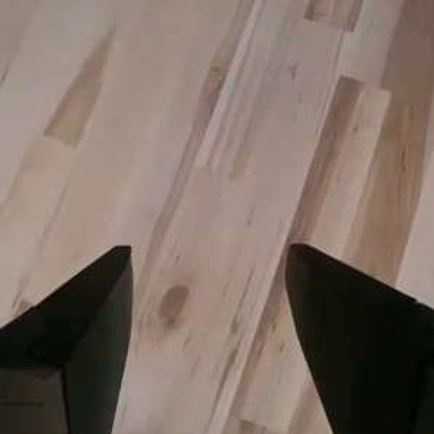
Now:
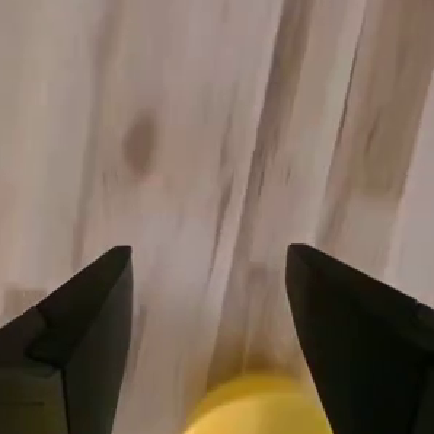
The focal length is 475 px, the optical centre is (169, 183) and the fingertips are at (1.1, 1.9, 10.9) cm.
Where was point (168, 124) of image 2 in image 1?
[197, 292]
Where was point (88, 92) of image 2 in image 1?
[142, 257]
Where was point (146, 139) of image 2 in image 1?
[179, 301]
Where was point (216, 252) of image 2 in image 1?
[218, 398]
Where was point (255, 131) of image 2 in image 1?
[261, 310]
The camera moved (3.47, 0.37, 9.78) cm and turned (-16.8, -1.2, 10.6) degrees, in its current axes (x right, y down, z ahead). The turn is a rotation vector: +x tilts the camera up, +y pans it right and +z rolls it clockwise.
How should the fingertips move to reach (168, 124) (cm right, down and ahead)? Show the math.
In image 1: (197, 292)
Lens distortion: small
Without the rotation = (197, 292) rotated by (16.8, 1.2, -10.6) degrees = (213, 144)
Disparity in x = 213 - 168 = 45 px
Pixels from centre = 213 - 169 = 44 px
Depth = (focal length × move right - pixels from centre × move ahead) / disparity = (475 × 3.47 - 44 × 9.78) / 45 = (1648.25 - 430.32) / 45 = 1217.93 / 45 = 27.1 cm
Right of the camera = (x - centre x) × depth / focal length = (168 - 169) × 27.1 / 475 = -0.1 cm
Down from the camera = (y - centre y) × depth / focal length = (124 - 183) × 27.1 / 475 = -3.4 cm
Offset = (right, down, depth) - fingertips = (-0.1, -3.4, 27.1) - (1.1, 1.9, 10.9) = (-1.2, -5.3, 16.2) cm
Between the fingers? no
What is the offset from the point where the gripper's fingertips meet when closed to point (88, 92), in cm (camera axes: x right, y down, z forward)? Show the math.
In image 1: (142, 257)
Lens distortion: small
Without the rotation = (142, 257) rotated by (16.8, 1.2, -10.6) degrees = (153, 120)
Disparity in x = 153 - 88 = 65 px
Pixels from centre = 153 - 169 = -16 px
Depth = (focal length × move right - pixels from centre × move ahead) / disparity = (475 × 3.47 - (-16) × 9.78) / 65 = (1648.25 - (-156.48)) / 65 = 1804.73 / 65 = 27.8 cm
Right of the camera = (x - centre x) × depth / focal length = (88 - 169) × 27.8 / 475 = -4.7 cm
Down from the camera = (y - centre y) × depth / focal length = (92 - 183) × 27.8 / 475 = -5.3 cm
Offset = (right, down, depth) - fingertips = (-4.7, -5.3, 27.8) - (1.1, 1.9, 10.9) = (-5.8, -7.2, 16.9) cm
Between the fingers? no
